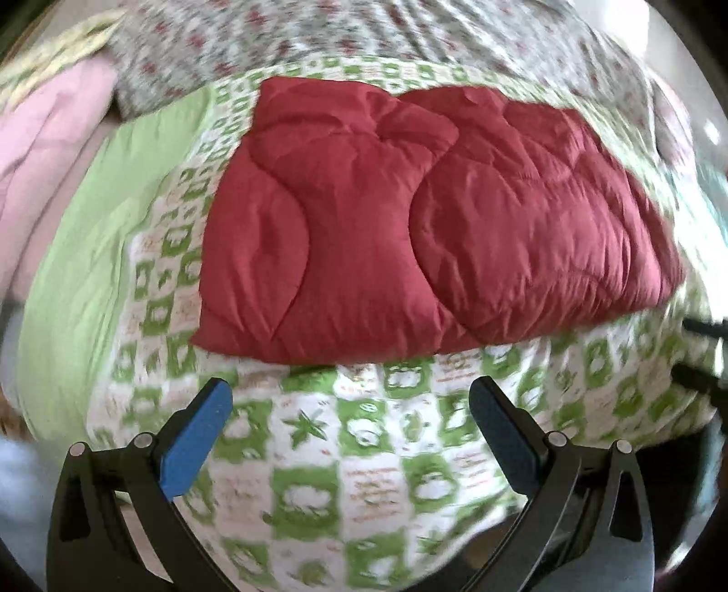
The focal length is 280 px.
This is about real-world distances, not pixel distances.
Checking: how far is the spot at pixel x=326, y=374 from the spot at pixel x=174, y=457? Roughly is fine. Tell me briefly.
Approximately 138 millimeters.
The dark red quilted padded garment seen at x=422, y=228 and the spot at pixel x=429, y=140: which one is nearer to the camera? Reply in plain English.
The dark red quilted padded garment seen at x=422, y=228, by the look of it.
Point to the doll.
I'd need a view that shows the doll, and this one doesn't.
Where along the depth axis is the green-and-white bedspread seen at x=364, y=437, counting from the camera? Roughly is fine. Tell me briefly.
Roughly 161 millimeters from the viewpoint.
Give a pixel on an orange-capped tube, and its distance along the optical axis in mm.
I can't see the orange-capped tube here.
